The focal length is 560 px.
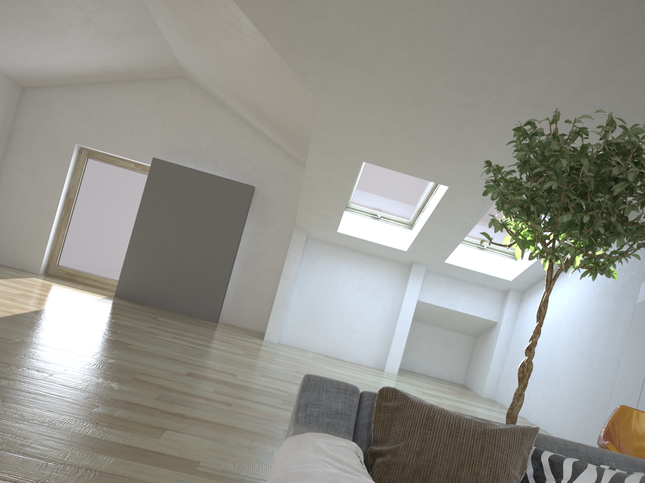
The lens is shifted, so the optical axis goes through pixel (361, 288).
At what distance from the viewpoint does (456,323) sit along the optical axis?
915cm

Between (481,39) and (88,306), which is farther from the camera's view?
(88,306)

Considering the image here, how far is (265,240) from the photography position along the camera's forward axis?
9178 mm

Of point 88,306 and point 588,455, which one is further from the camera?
point 88,306

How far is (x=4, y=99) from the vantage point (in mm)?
8373

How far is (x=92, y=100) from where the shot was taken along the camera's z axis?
29.1 ft

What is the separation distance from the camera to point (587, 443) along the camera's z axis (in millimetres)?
5900

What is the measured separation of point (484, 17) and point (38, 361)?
4084mm

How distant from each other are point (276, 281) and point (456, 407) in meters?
3.86

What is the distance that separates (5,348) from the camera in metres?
3.86

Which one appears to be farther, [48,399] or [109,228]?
[109,228]

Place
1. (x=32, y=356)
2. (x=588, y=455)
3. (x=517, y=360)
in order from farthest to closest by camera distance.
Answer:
(x=517, y=360)
(x=32, y=356)
(x=588, y=455)

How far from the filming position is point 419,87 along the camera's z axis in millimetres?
5124

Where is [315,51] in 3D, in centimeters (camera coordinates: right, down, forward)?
(-40, -211, 499)

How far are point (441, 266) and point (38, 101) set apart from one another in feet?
22.4

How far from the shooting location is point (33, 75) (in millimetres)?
8328

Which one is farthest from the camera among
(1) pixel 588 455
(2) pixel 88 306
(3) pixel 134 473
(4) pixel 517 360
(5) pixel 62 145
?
(5) pixel 62 145

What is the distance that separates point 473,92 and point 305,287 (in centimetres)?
423

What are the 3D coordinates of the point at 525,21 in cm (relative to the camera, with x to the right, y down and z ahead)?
(125, -204, 426)

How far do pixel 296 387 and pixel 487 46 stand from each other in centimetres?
343

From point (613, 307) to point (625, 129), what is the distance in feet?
14.1

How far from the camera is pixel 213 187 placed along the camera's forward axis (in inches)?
345

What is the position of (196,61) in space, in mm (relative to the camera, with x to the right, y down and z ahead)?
(-2247, -3081, 7614)
